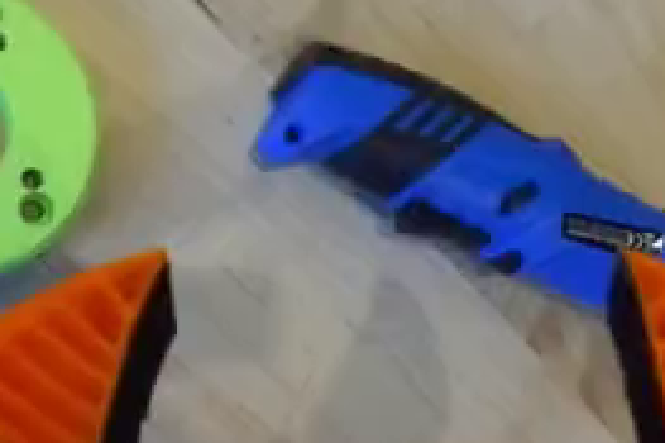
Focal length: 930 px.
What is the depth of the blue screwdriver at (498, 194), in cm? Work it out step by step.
Real span: about 4.7 cm
Endpoints: (470, 255), (528, 134)
Span in the image = sqrt((528 - 470)^2 + (255 - 134)^2) = 134 px
Depth = focal length * real span / span in the image = 930 * 4.7 / 134 = 32.6 cm
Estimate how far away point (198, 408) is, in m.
0.307
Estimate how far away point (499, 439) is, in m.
0.363
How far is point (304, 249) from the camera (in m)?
0.328
